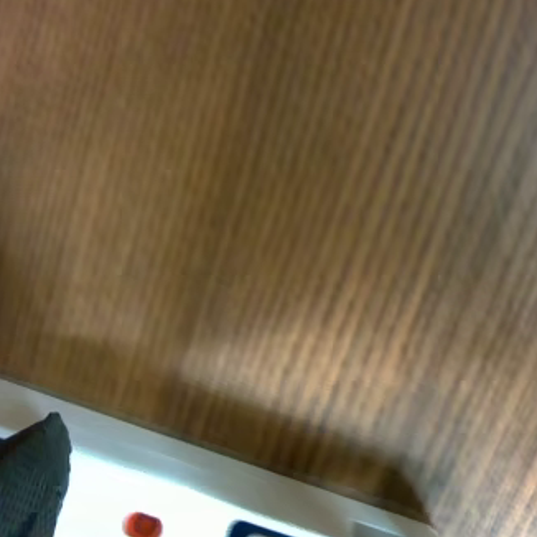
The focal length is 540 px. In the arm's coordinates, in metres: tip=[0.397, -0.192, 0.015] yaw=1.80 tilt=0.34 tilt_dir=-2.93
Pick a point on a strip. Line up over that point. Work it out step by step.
Strip: pixel (188, 490)
Spot straight below the gripper: (327, 399)
Error right in the picture ≈ -0.026 m
Error up in the picture ≈ -0.011 m
Picture right, in the arm's axes = (cos(yaw), sin(yaw)) = (cos(1.80), sin(1.80)) = (-0.227, 0.974)
Picture up, in the arm's axes = (-sin(yaw), cos(yaw)) = (-0.974, -0.227)
Move = error right × picture right + error up × picture up = -0.026 × (-0.227, 0.974) + (-0.011) × (-0.974, -0.227) = (0.017, -0.023) m
Target = tip + move = (0.397, -0.192) + (0.017, -0.023) = (0.414, -0.215) m
Length of the move = √(0.017² + (-0.023)²) = 0.029 m
Lined up before the move (within 0.02 m)? 0.029 ≥ 0.02, so no
